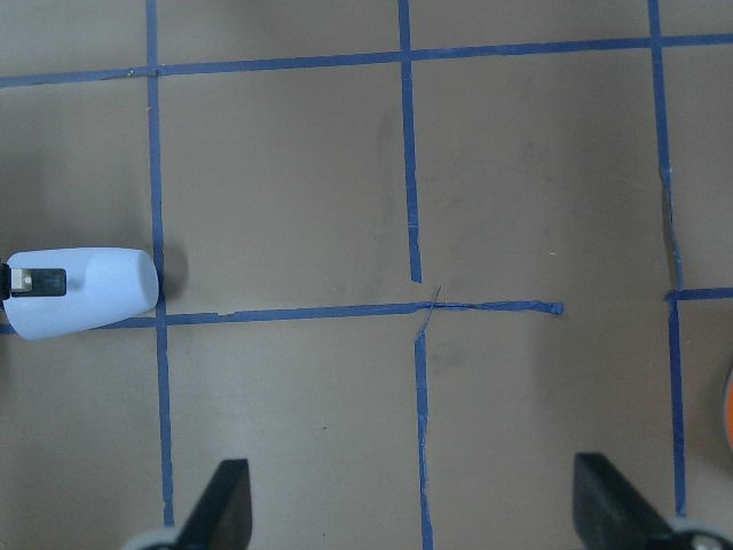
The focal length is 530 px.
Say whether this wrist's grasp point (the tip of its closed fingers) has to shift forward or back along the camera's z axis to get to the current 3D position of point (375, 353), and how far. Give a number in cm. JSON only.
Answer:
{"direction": "forward", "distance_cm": 34.1}

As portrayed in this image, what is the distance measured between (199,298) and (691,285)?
1.518ft

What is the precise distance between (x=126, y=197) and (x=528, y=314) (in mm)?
398

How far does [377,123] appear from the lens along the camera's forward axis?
1.656 ft

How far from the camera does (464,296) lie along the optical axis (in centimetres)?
50.1

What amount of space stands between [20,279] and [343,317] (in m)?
0.26

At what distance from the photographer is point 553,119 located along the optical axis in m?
0.50

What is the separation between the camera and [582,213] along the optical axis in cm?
49.9

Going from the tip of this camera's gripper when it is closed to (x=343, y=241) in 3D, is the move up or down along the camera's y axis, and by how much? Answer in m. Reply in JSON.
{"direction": "up", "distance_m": 0.092}

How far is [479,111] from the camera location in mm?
503

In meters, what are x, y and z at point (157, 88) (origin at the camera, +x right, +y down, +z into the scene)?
(-0.202, -0.181, 0.509)

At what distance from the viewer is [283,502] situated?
0.50m

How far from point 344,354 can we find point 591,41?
377 millimetres

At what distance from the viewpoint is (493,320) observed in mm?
500

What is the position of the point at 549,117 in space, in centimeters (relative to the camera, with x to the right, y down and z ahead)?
(17.1, -15.1, 50.1)

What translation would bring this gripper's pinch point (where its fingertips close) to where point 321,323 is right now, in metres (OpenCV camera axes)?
(-0.056, -0.014, 0.343)

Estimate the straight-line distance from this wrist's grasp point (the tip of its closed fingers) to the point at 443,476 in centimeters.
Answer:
36.6

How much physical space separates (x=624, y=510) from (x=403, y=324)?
386 millimetres

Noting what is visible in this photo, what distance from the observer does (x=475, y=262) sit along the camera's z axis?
50.1cm

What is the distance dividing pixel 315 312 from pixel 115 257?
7.11 inches

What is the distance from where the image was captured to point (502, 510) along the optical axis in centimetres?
49.7

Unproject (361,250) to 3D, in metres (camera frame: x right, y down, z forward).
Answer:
(-0.006, -0.025, 0.503)
